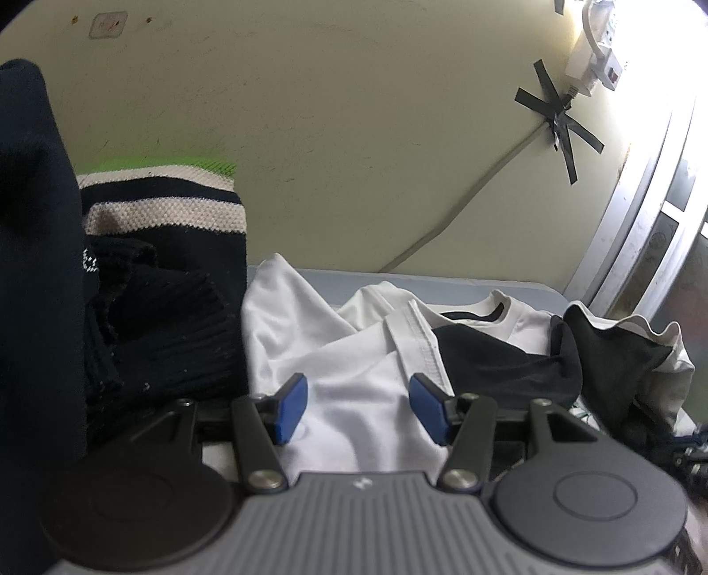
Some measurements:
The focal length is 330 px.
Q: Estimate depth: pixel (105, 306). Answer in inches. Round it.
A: approx. 5 in
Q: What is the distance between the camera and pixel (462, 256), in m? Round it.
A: approx. 0.45 m
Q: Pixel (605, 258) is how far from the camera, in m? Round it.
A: approx. 0.55 m
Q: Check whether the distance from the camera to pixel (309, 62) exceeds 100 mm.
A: yep
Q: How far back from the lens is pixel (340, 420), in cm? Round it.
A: approx. 15 cm
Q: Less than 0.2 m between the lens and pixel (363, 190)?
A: nope
